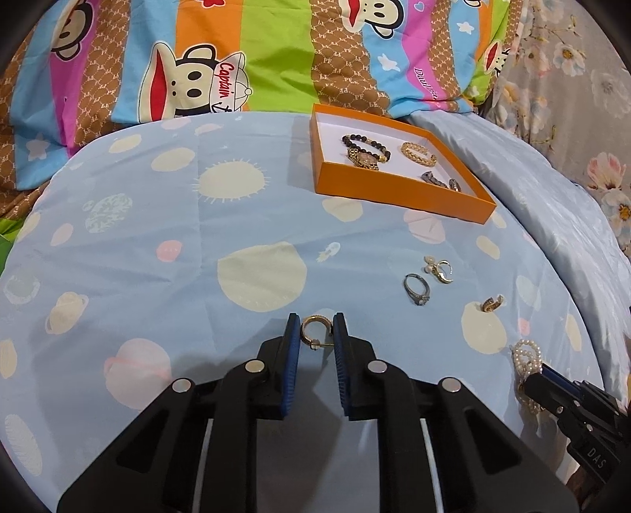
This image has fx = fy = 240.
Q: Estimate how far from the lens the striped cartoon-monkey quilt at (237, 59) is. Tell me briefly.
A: Close to 12.6 in.
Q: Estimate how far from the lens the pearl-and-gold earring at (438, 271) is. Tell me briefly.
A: Close to 6.7 in.
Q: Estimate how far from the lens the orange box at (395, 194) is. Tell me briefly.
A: Close to 8.2 in.
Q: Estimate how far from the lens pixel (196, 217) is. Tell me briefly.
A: Close to 6.5 in.
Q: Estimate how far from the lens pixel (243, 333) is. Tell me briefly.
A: Close to 4.7 in.
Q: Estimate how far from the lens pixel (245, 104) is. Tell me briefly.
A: Close to 14.2 in.
